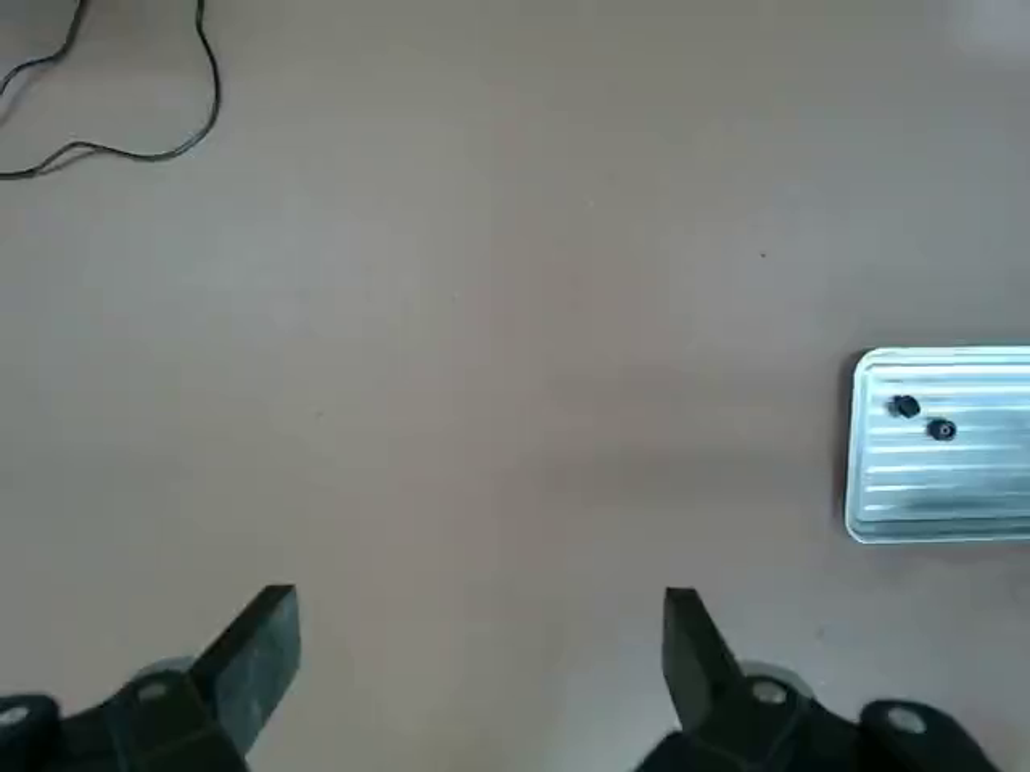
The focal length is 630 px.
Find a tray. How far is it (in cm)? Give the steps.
Location: (939, 462)
Endpoints: (937, 348), (937, 541)
Span in the image = 541 - 348 = 193 px
Actual span ~ 19.9 cm
Depth = focal length * actual span / span in the image = 630 * 19.9 / 193 = 65.0 cm
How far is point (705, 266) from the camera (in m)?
0.60
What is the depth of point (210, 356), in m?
0.59
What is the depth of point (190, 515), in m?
0.60
